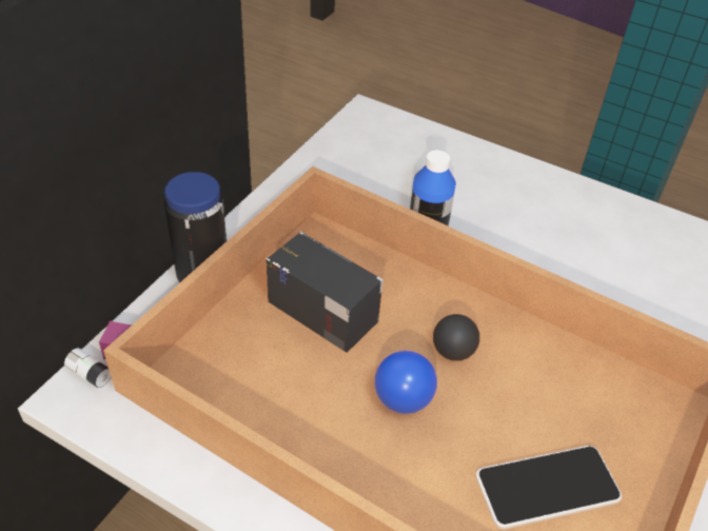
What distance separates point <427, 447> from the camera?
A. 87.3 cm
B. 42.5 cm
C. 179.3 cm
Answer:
A.
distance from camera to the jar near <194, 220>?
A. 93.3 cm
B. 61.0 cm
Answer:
A.
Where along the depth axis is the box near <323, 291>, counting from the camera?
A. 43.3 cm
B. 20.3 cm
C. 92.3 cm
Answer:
C.
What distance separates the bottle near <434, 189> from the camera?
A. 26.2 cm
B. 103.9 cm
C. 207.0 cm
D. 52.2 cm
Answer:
B.
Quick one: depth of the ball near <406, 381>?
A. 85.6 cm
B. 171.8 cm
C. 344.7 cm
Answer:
A.
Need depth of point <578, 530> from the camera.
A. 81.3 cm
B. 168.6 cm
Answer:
A.
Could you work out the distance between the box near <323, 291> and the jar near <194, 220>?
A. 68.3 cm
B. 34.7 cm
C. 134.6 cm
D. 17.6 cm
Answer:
D.
